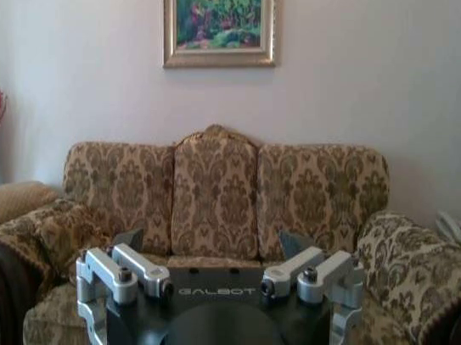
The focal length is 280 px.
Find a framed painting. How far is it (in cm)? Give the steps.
Position in the image: (218, 4)
Edge pixels: (164, 3), (278, 2)
Apparent span = √((278 - 164)² + (3 - 2)²) = 114 px
True span ≈ 80.6 cm
Distance from the camera = focal length × true span / apparent span = 280 × 80.6 / 114 = 198.0 cm
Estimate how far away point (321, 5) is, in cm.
191.0
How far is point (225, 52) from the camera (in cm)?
199.2
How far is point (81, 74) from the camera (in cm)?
213.8
